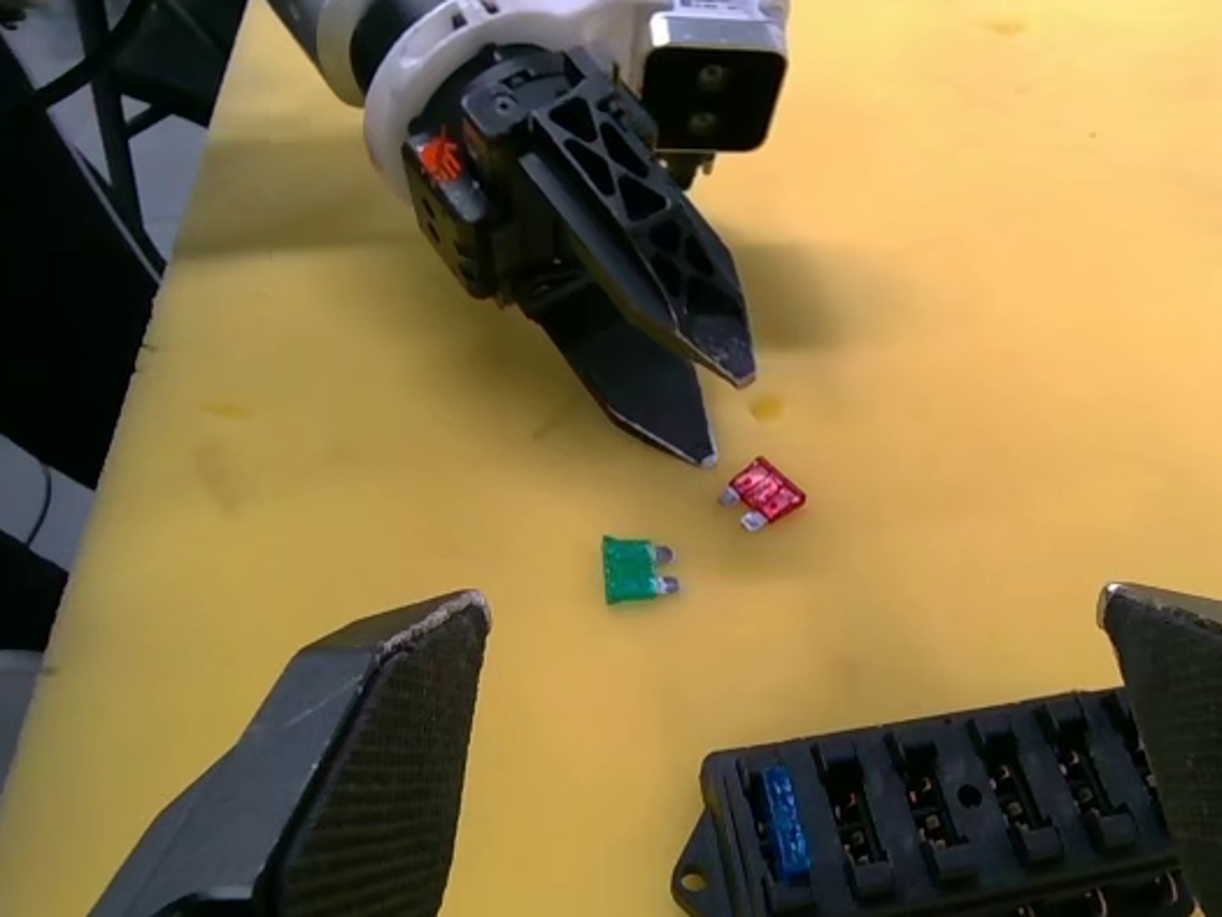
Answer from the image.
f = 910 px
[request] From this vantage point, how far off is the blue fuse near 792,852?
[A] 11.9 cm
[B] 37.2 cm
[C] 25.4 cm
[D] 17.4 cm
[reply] D
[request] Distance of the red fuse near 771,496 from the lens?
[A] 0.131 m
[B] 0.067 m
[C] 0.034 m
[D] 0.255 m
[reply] D
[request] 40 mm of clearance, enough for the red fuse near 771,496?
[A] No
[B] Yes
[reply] B
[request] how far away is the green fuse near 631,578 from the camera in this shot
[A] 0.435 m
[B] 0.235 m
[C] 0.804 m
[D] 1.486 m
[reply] B
